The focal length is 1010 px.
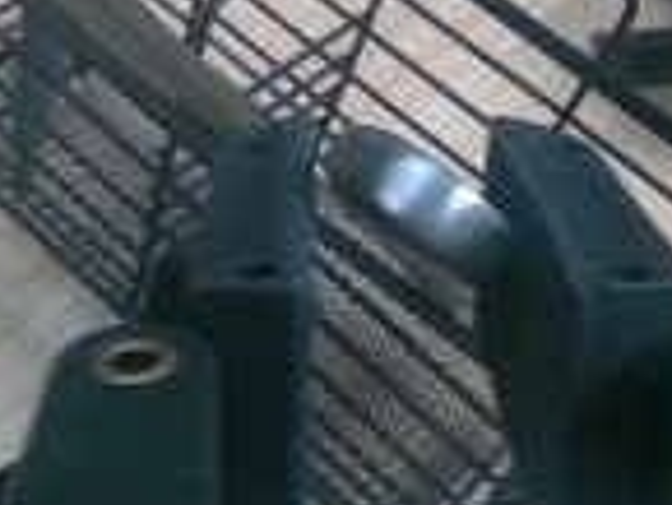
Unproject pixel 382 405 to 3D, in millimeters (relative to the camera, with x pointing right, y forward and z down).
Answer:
(14, 315, 47)

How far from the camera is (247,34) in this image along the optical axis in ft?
1.276

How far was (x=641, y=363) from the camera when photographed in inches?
3.09

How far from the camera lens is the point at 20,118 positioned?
0.282 meters

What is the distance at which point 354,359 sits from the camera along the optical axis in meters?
0.312

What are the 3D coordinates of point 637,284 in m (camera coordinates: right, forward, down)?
(0.023, 0.077, 0.002)

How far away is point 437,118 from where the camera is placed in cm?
39.3

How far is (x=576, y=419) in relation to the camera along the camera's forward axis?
0.263 ft

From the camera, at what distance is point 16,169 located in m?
0.297

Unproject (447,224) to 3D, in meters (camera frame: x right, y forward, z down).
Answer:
(0.010, 0.092, -0.003)

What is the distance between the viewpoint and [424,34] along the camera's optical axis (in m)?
0.417

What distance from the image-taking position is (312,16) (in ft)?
1.328
